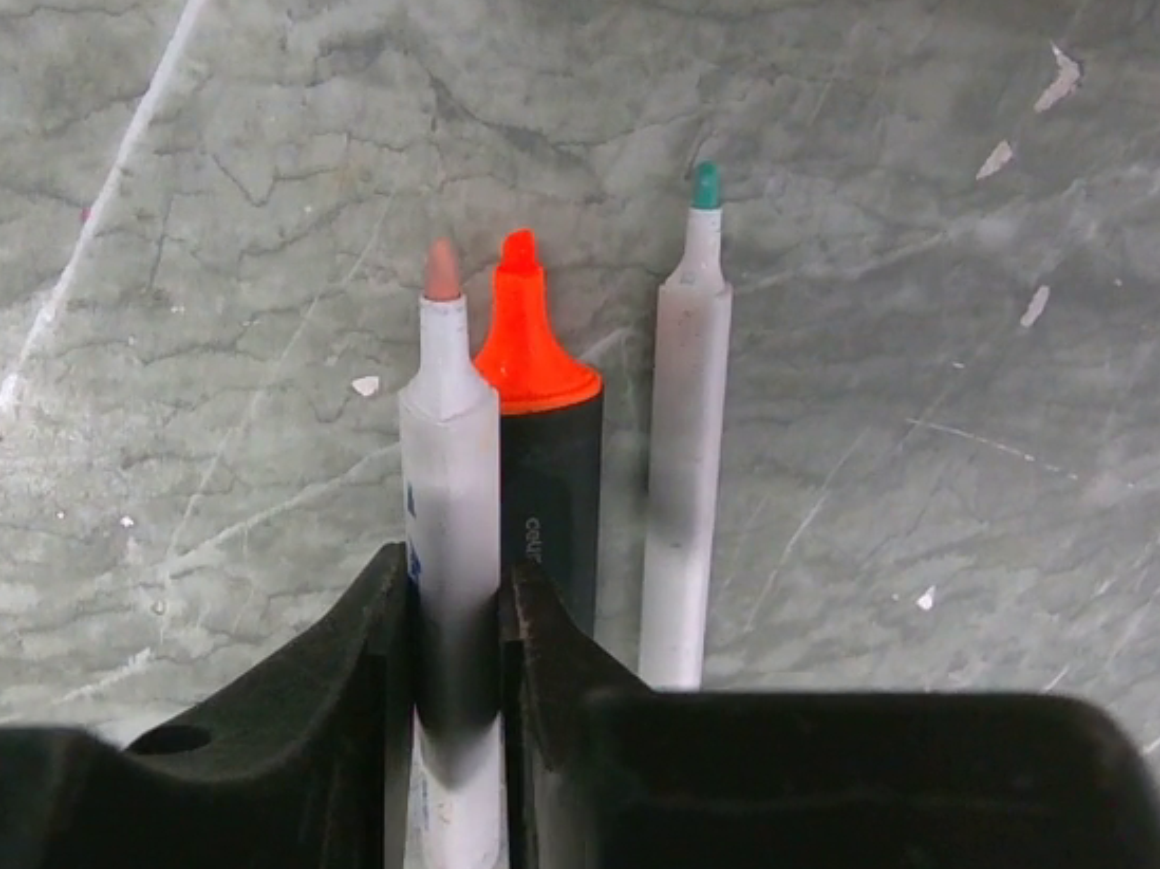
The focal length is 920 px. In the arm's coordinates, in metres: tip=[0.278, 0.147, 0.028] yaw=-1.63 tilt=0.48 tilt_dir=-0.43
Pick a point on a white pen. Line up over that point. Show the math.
White pen: pixel (448, 411)
Where the gripper would land: (465, 580)
Error right in the image ≈ -0.003 m
Error up in the image ≈ 0.034 m
Image right, in the arm's axes = (cos(yaw), sin(yaw)) = (cos(-1.63), sin(-1.63)) = (-0.059, -0.998)
Image up, in the arm's axes = (-sin(yaw), cos(yaw)) = (0.998, -0.059)
Move = error right × image right + error up × image up = -0.003 × (-0.059, -0.998) + 0.034 × (0.998, -0.059) = (0.034, 0.001) m
Goal = tip + move = (0.278, 0.147) + (0.034, 0.001) = (0.312, 0.148) m
Length of the move = √(0.034² + 0.001²) = 0.034 m
Already lined up (within 0.02 m)? 0.034 ≥ 0.02, so no
